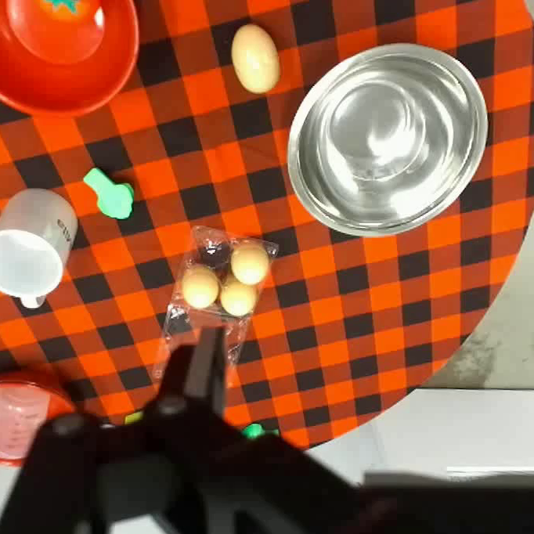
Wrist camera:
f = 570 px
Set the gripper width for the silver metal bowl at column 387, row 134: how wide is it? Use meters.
Approx. 0.207 m.
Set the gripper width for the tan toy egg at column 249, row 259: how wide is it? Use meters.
Approx. 0.046 m.
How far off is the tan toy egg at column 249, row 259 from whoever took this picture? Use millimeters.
Approx. 669 mm.
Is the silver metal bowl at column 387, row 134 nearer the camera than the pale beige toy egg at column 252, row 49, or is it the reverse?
The pale beige toy egg.
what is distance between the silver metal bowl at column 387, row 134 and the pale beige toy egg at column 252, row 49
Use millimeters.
Approx. 186 mm.
